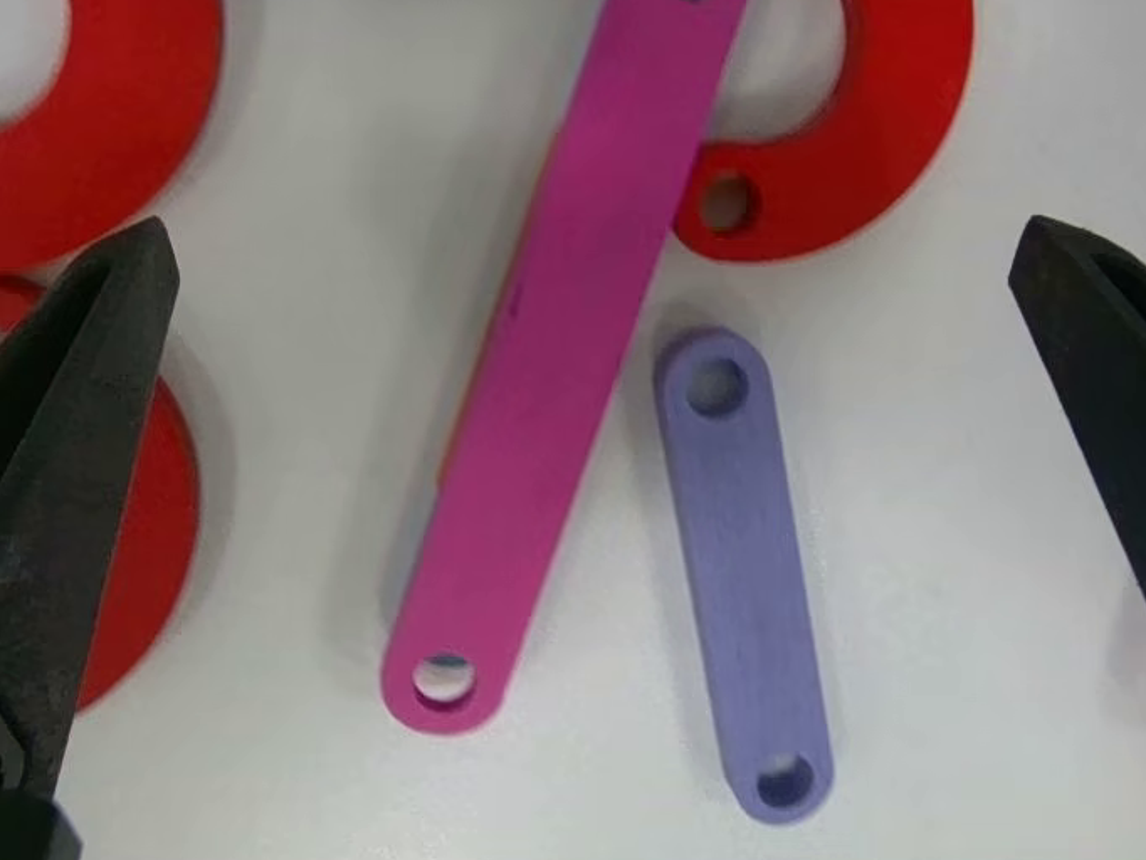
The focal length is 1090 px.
1. Teleop here, how wide is the lilac bar at pixel 746,576 so I can set the jaws, in cm? Answer in a sentence.
In reality, the lilac bar at pixel 746,576 is 1.9cm wide.
2. Depth reading at the lilac bar at pixel 746,576, in cm? Answer in a sentence.
The lilac bar at pixel 746,576 lies at roughly 17.6cm from the camera.
3. How far are the red curve at pixel 886,37 and the pink bar at pixel 577,309 from each other, in cm? Answer in a sentence.
The estimated distance from the pink bar at pixel 577,309 to the red curve at pixel 886,37 is 6.2cm.
